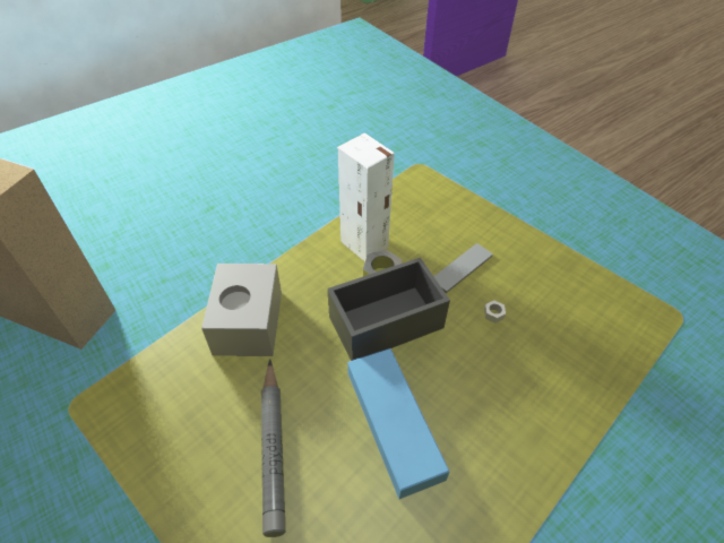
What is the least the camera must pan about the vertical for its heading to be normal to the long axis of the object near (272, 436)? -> Roughly 82°.
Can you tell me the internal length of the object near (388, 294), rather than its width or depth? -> Roughly 7.7 cm.
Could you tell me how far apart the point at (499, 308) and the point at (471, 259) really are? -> Roughly 6.0 cm.
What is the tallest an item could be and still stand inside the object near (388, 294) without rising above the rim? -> Roughly 3.5 cm.
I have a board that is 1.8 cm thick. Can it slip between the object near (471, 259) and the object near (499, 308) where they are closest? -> Yes.
